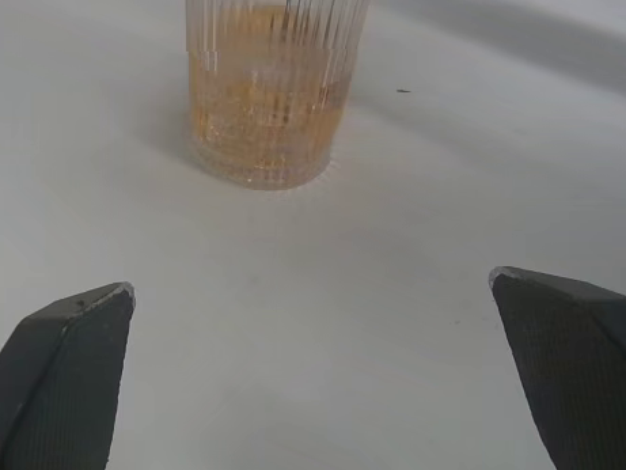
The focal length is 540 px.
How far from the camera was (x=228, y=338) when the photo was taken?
0.572ft

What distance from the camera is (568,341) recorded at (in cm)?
8.2

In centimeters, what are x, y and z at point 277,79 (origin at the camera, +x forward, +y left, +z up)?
(19.6, 1.3, 5.7)

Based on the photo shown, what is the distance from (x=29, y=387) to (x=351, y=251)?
0.510ft

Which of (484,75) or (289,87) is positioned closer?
(289,87)

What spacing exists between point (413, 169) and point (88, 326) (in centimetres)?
18.9

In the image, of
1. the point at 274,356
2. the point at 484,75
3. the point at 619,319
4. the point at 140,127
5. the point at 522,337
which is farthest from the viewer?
the point at 484,75

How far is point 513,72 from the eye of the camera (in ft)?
1.01

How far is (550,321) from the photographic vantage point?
3.43 inches

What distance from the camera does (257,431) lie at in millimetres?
156

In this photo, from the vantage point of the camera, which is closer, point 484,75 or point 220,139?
point 220,139

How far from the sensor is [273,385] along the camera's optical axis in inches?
6.52

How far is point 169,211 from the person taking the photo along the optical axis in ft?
0.68

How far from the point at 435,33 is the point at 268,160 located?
0.16 m

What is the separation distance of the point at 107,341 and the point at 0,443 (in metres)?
0.03

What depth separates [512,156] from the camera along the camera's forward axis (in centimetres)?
25.8

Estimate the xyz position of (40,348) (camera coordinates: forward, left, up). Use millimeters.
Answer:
(66, 35, -15)

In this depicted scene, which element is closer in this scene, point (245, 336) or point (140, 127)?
point (245, 336)

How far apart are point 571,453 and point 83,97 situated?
24.0 cm

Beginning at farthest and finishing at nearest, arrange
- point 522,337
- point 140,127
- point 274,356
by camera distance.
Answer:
point 140,127, point 274,356, point 522,337

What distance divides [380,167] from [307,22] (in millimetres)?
79

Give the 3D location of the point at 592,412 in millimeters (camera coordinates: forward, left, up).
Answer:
(76, -38, -24)

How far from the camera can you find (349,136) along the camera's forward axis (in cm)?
25.2
